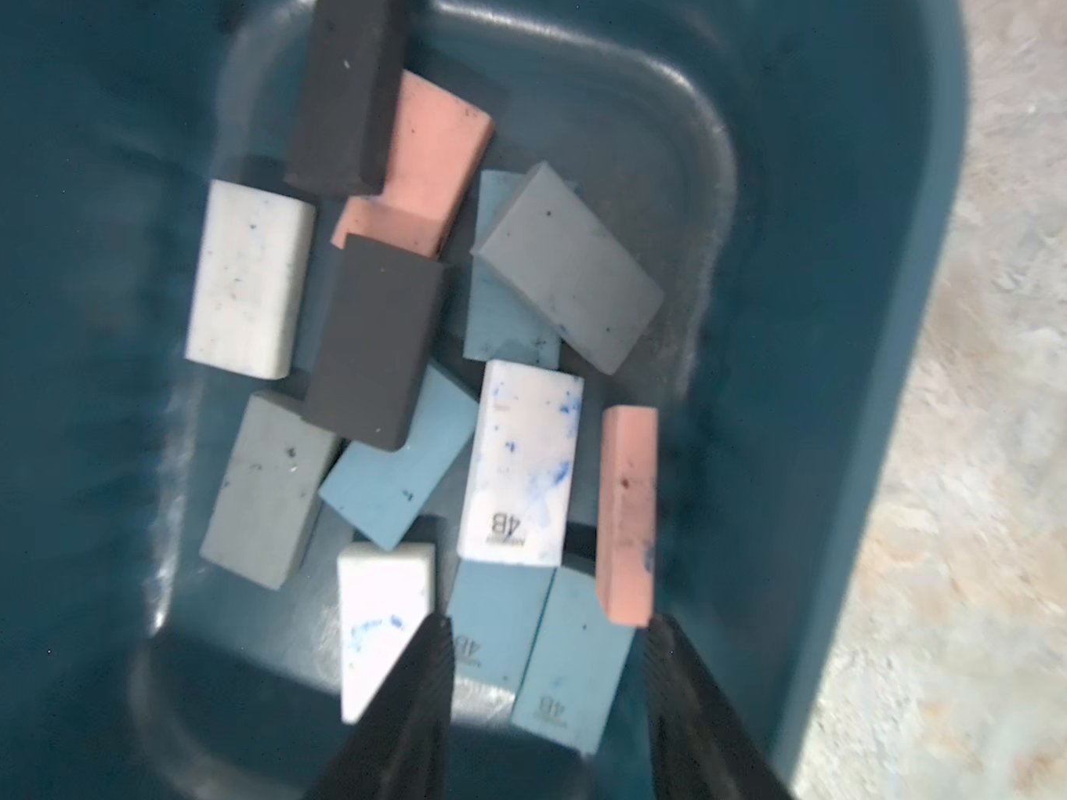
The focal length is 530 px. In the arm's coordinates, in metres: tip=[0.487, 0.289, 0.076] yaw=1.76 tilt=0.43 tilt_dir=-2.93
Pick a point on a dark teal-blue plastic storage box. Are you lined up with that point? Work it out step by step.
Dark teal-blue plastic storage box: pixel (39, 78)
Spot straight below the gripper: (557, 565)
Gap right in the image ≈ -0.097 m
Gap up in the image ≈ 0.097 m
Image right, in the arm's axes = (cos(yaw), sin(yaw)) = (cos(1.76), sin(1.76)) = (-0.188, 0.982)
Image up, in the arm's axes = (-sin(yaw), cos(yaw)) = (-0.982, -0.188)
Move = gap right · image right + gap up · image up = -0.097 · (-0.188, 0.982) + 0.097 · (-0.982, -0.188) = (-0.077, -0.113) m
Target = tip + move = (0.487, 0.289) + (-0.077, -0.113) = (0.410, 0.176) m
Distance to move = √((-0.077)² + (-0.113)²) = 0.137 m
Lined up (within 0.02 m)? 0.137 ≥ 0.02, so no
